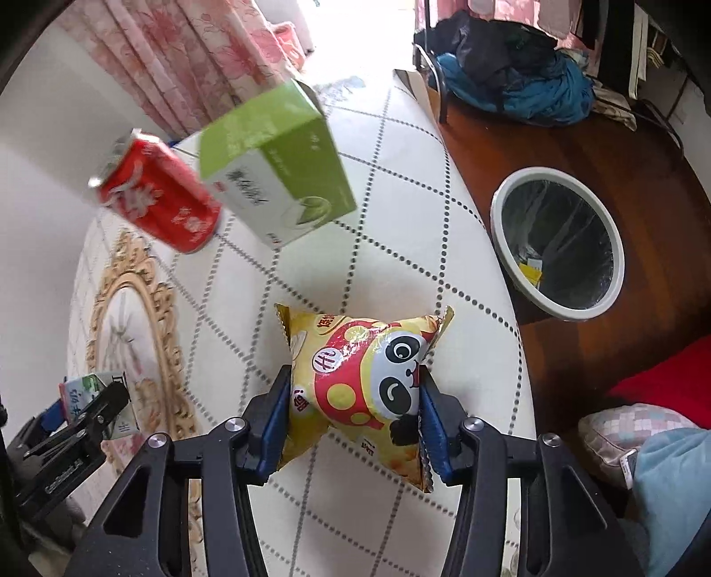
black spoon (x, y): not visible
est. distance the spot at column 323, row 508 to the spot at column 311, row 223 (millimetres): 189
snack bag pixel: column 362, row 377
